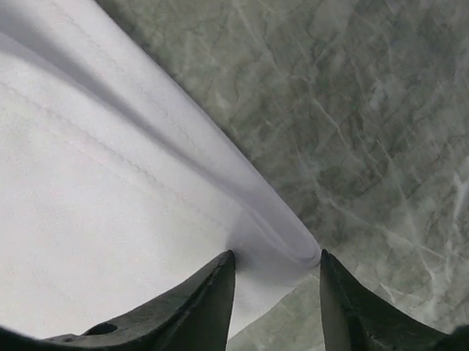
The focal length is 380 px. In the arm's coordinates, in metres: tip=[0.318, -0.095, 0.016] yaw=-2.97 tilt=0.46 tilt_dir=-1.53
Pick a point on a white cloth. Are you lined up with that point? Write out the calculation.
White cloth: at (111, 188)
Where the gripper would land: (275, 259)
Error right in the picture ≈ -0.058 m
Error up in the picture ≈ 0.031 m
Picture right, in the arm's axes = (cos(yaw), sin(yaw)) = (cos(-2.97), sin(-2.97)) = (-0.985, -0.171)
Picture up, in the arm's axes = (-sin(yaw), cos(yaw)) = (0.171, -0.985)
Move = error right × picture right + error up × picture up = -0.058 × (-0.985, -0.171) + 0.031 × (0.171, -0.985) = (0.062, -0.021) m
New position = tip + move = (0.318, -0.095) + (0.062, -0.021) = (0.380, -0.116) m
Distance to move = √(0.062² + (-0.021)²) = 0.065 m
Lined up (within 0.02 m)? 0.065 ≥ 0.02, so no
